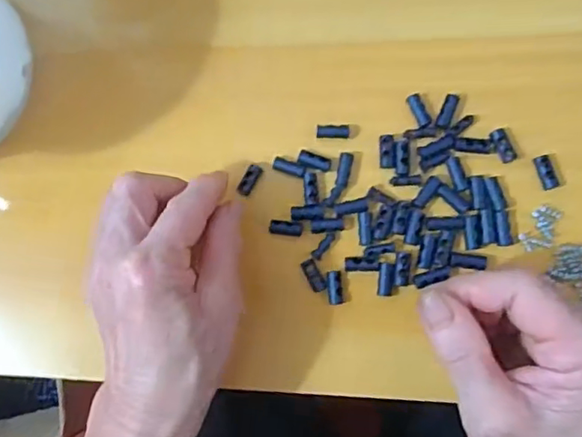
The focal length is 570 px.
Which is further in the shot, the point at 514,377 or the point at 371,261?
the point at 371,261

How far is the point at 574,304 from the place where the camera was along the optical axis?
30.6 cm

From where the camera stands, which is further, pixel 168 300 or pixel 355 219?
pixel 355 219

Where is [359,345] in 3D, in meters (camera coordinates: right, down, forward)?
(0.037, 0.069, 0.312)

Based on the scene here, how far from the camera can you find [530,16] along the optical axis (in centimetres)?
33.0

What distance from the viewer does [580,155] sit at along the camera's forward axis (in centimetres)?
31.3

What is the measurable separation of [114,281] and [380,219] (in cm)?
14.6

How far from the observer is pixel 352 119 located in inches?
12.83

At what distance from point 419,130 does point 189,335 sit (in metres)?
0.167

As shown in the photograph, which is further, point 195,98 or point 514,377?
point 195,98

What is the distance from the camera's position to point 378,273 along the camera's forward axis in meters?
0.311

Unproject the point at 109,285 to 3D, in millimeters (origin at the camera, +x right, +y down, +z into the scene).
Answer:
(-80, 30, 245)

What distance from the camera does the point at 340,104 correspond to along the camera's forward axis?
329mm

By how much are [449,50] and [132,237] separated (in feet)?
0.668

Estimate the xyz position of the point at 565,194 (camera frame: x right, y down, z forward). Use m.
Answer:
(0.143, -0.012, 0.311)

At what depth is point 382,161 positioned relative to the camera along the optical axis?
317 millimetres

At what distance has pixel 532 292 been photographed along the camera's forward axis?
0.793 feet

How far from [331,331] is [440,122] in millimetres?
128

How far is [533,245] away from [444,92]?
0.310 ft

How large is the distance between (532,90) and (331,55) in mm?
111

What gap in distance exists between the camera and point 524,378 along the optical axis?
25.2cm
